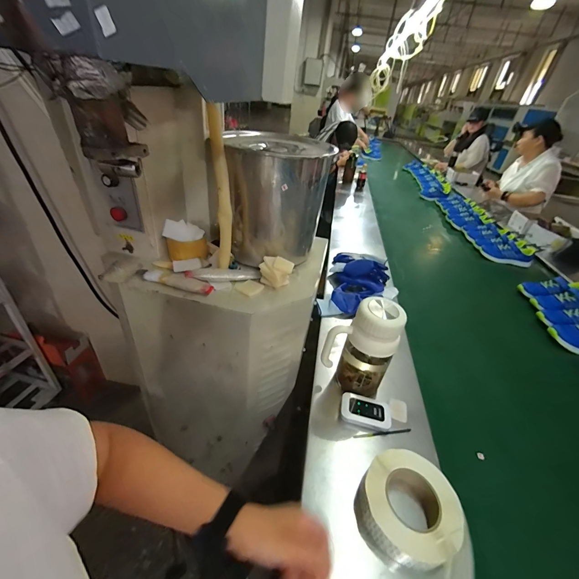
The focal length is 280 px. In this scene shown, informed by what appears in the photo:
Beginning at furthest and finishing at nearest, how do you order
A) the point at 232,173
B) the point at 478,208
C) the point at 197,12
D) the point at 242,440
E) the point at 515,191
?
the point at 515,191 → the point at 478,208 → the point at 242,440 → the point at 232,173 → the point at 197,12

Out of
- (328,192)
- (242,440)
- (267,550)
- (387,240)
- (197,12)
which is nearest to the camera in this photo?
(197,12)

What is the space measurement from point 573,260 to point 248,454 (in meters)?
2.125

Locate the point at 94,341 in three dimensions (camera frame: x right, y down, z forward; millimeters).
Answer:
(-841, 225, 1214)

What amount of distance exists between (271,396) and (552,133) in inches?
92.95

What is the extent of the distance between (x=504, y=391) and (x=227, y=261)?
716mm

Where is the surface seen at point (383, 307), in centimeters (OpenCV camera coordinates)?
(17.7, 3.5, 52.9)

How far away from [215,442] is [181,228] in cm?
59.8

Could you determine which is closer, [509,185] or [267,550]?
[267,550]

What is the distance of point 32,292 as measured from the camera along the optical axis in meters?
1.111

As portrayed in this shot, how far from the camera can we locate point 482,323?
33.73 inches

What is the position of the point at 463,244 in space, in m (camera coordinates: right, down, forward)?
(0.873, -0.225, 1.409)

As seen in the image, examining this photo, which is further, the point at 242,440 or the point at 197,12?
the point at 242,440

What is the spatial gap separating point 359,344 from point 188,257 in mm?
408

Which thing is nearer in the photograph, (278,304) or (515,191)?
(278,304)

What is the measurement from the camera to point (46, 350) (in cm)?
107.8

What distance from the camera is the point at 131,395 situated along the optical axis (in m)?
1.328

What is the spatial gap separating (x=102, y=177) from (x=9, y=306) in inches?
29.46

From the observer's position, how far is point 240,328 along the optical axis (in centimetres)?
54.1

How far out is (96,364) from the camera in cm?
122.2

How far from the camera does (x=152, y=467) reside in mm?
338

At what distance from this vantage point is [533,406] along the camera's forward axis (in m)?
0.651

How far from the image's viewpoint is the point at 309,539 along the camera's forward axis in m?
0.321
